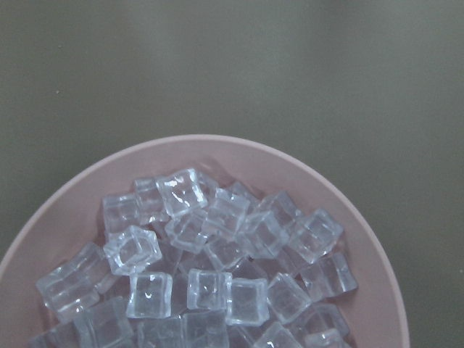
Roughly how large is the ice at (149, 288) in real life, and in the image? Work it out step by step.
Real span ≈ 2.4 cm
Endpoints: (148, 317), (150, 273)
Apparent span = sqrt((150 - 148)^2 + (317 - 273)^2) = 44 px
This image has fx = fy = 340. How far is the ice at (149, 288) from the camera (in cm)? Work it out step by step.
Depth = focal length * real span / apparent span = 340 * 2.4 / 44 = 18.5 cm
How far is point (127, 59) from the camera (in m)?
0.341
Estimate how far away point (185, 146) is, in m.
0.199
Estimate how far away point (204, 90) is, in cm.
33.1
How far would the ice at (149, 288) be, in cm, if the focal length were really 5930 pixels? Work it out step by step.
Depth = focal length * real span / apparent span = 5930 * 2.4 / 44 = 323.5 cm
